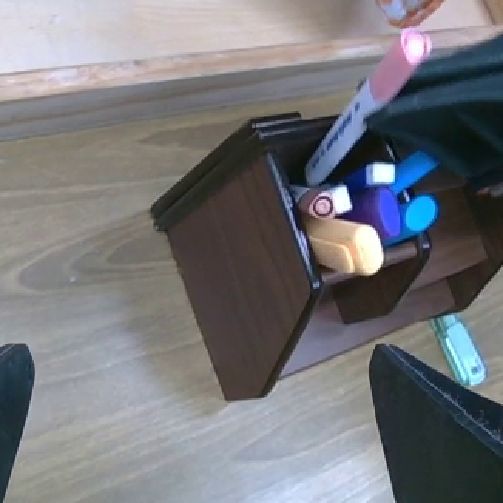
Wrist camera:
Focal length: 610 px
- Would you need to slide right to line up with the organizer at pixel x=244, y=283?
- yes
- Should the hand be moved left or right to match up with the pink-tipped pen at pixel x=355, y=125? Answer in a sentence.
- Relative to the gripper, the pink-tipped pen at pixel x=355, y=125 is on the right.
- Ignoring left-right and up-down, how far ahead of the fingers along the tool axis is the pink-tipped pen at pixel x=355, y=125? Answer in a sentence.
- The gripper's remaining advance to be level with the pink-tipped pen at pixel x=355, y=125 is 14.1 centimetres.
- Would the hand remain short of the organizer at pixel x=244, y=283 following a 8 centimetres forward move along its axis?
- yes
